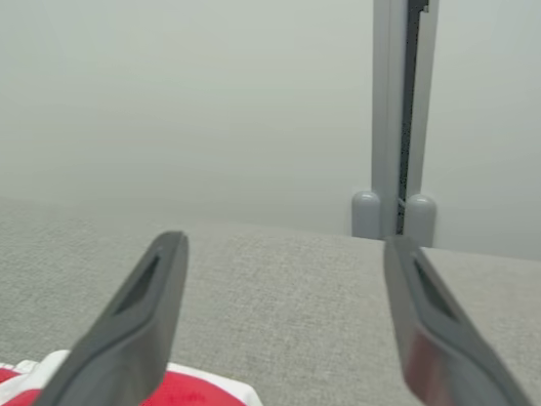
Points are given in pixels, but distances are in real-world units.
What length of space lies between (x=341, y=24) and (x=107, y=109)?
1.231 ft

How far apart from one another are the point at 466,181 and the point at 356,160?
0.140 metres

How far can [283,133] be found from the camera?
65.7 cm

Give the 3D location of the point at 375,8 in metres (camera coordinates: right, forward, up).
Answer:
(0.113, 0.539, 0.209)

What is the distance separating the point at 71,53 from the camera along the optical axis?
717 millimetres

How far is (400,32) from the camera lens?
54.8 centimetres

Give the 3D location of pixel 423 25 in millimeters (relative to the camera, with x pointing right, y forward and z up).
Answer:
(165, 537, 191)

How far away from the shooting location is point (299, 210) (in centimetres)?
71.5

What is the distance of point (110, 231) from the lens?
1.417 feet

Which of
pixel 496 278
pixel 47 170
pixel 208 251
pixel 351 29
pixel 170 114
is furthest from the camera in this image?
pixel 47 170

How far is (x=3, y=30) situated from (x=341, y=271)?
2.149ft

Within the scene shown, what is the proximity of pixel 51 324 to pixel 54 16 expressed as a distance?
520 millimetres

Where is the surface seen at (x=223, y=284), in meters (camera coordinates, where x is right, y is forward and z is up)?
(-0.032, 0.346, -0.056)

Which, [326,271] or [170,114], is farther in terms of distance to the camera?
[170,114]

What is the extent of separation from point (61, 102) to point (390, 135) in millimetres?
493

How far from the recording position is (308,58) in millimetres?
592

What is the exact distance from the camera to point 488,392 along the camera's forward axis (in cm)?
6.8

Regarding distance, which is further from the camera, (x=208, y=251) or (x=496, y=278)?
(x=208, y=251)

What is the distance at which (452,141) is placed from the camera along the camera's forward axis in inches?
23.32

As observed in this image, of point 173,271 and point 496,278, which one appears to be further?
point 496,278

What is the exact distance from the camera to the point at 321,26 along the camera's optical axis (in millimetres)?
567

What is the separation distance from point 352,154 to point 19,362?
462 mm

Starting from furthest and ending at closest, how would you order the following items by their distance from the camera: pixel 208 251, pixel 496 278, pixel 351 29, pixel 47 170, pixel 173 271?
pixel 47 170, pixel 351 29, pixel 208 251, pixel 496 278, pixel 173 271
